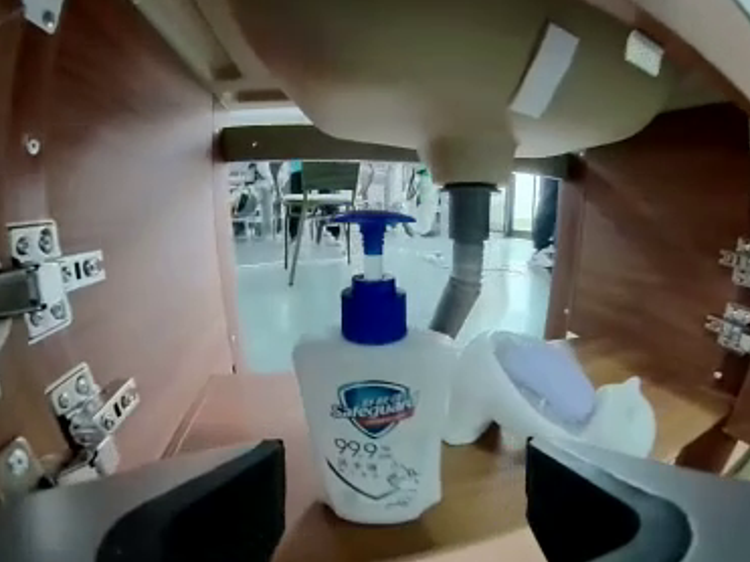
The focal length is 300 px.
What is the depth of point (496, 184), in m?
0.245
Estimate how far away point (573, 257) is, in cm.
49.6
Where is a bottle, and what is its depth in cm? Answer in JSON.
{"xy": [375, 383], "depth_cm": 12.7}
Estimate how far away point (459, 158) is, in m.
0.234
